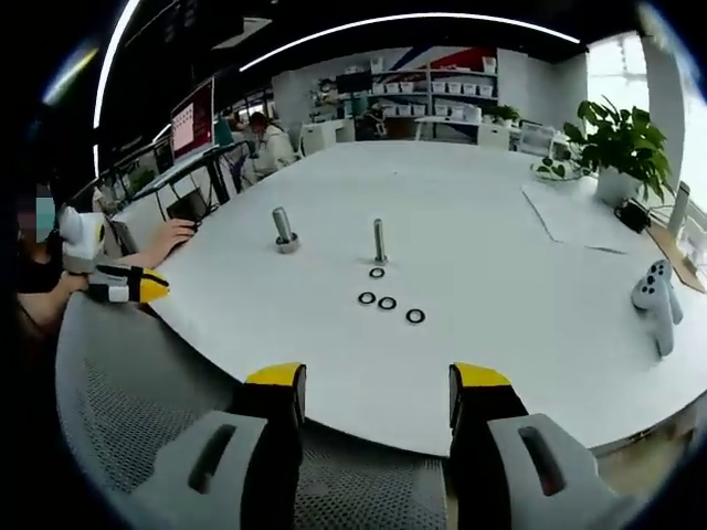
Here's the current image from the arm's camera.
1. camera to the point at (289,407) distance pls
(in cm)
7.1 cm
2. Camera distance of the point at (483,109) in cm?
234.7 cm
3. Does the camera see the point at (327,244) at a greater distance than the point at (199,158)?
no
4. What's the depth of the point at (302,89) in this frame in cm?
393.1 cm
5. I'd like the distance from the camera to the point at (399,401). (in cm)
16.4 cm
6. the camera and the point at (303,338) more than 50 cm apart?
no
